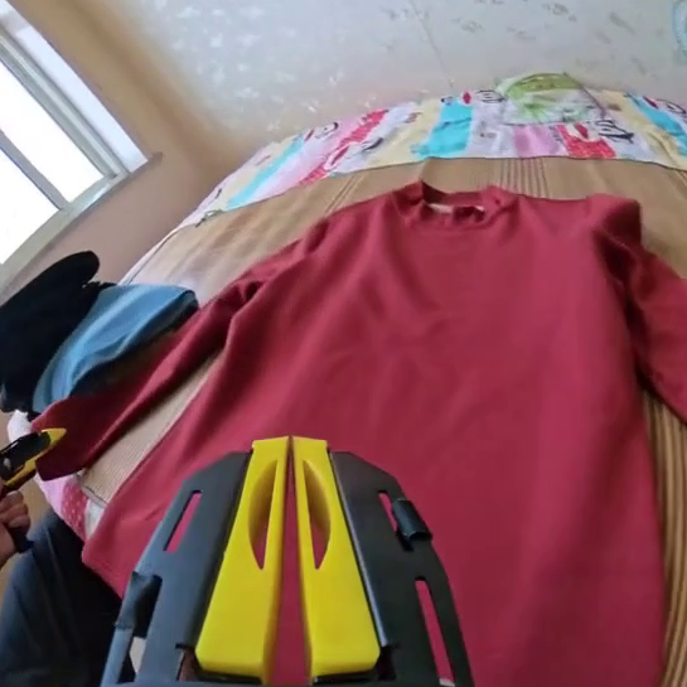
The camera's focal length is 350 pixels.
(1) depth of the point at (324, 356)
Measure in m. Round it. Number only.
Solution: 0.34
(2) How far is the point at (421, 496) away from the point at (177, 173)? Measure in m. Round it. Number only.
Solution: 1.89
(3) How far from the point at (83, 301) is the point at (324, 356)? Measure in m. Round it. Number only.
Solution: 0.62
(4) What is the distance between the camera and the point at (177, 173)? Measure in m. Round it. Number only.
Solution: 1.60
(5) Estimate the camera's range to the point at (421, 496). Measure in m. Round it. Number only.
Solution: 0.21
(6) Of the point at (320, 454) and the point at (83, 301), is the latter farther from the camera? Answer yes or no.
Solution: Yes
